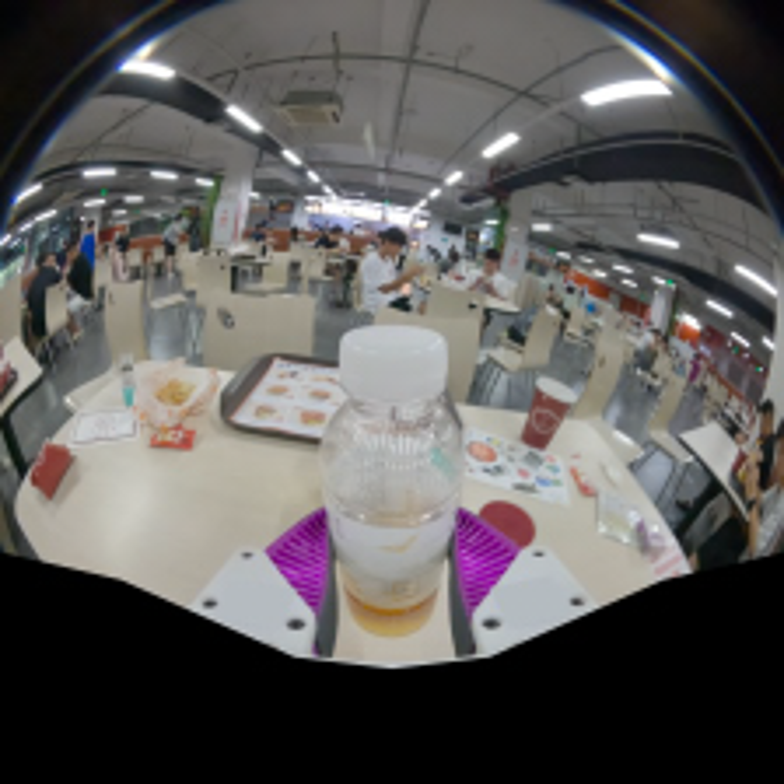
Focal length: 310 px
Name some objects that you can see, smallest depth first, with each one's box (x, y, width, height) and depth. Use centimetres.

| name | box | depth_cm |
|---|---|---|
| red sauce packet | [150, 427, 46, 25] | 37.7 |
| dark red round coaster | [480, 500, 56, 50] | 38.1 |
| food basket | [136, 360, 84, 70] | 43.1 |
| brown serving tray | [220, 354, 242, 90] | 49.8 |
| red paper cup | [522, 378, 56, 74] | 50.2 |
| beige chair | [203, 290, 112, 81] | 80.5 |
| beige chair | [374, 308, 106, 94] | 92.8 |
| beige chair | [427, 280, 56, 38] | 183.0 |
| beige chair | [480, 308, 80, 91] | 215.7 |

